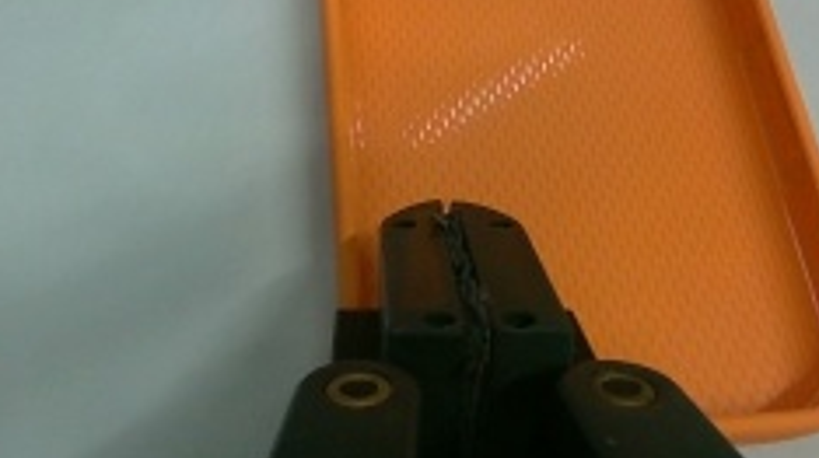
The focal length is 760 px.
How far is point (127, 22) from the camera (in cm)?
12.8
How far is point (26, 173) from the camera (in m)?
0.115
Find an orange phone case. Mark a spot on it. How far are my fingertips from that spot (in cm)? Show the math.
Where the fingertips would meet: pixel (444, 289), depth: about 11.2 cm
Orange phone case: pixel (561, 89), depth: about 12.1 cm
Forward = object depth - fingertip depth = 12.1 - 11.2 = 0.9 cm
Right of the fingertips: about 2.0 cm
Down from the fingertips: about -3.2 cm
Straight-line distance = sqrt(forward^2 + right^2 + down^2) = sqrt(0.9^2 + 2.0^2 + (-3.2)^2) = 3.9 cm
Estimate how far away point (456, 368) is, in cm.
7.1
